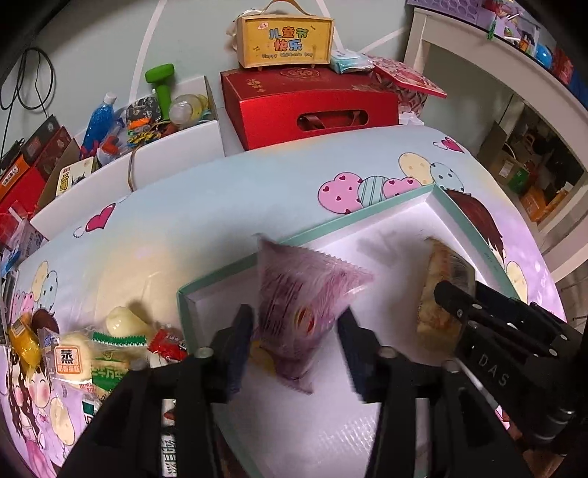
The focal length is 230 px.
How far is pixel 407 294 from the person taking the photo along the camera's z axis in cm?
18.7

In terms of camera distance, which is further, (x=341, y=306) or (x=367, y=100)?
(x=367, y=100)

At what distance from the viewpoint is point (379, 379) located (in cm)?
6.7

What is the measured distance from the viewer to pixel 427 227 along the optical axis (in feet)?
0.74

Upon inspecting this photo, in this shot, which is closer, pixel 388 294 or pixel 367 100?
pixel 388 294

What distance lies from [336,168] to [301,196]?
2.67 inches

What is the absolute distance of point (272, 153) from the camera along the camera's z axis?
0.29 m

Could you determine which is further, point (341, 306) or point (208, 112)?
point (208, 112)

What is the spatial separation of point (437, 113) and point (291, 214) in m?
1.03

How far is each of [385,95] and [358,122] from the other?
0.10 metres

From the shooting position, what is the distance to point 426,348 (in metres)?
0.16

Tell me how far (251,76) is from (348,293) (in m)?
0.48

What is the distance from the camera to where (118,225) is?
22.3cm

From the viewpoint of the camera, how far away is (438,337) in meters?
0.14

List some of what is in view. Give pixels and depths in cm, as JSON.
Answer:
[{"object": "teal-rimmed white box", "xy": [353, 217], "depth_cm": 20.1}]

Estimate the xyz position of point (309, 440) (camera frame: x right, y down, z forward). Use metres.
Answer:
(0.013, 0.144, 0.129)

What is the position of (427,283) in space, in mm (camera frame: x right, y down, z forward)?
(109, 24, 159)

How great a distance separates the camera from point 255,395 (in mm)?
147
